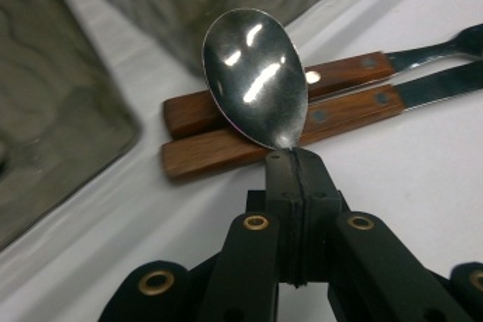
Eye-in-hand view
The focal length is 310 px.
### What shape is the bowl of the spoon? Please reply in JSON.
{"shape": "oval"}

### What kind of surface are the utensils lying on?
They are lying on a smooth white surface.

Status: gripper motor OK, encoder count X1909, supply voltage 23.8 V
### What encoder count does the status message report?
X1909

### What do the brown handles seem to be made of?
The brown handles seem to be made of wood.

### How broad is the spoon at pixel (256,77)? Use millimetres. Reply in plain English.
Side to side, the width of the spoon at pixel (256,77) is about 30 mm.

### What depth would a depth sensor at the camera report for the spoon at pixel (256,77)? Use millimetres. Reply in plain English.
Looking through the camera, the spoon at pixel (256,77) is about 95 mm away.

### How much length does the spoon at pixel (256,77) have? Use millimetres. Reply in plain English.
The overall length of the spoon at pixel (256,77) works out to 44 mm.

